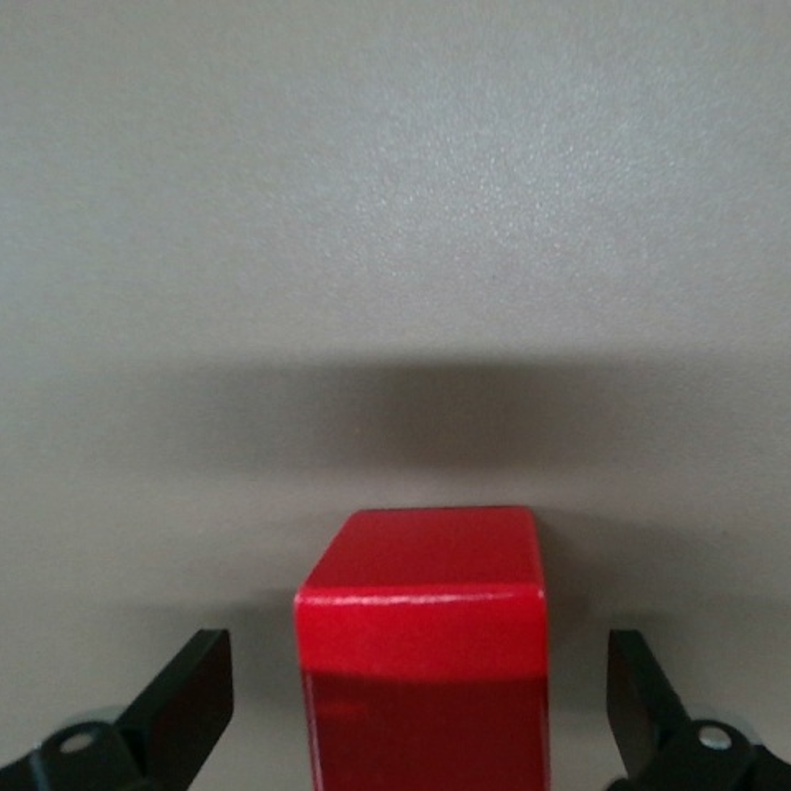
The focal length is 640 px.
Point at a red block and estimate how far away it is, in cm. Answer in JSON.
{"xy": [421, 625], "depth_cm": 11.5}
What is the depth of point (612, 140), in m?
0.145
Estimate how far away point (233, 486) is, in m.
0.163
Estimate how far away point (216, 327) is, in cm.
15.6
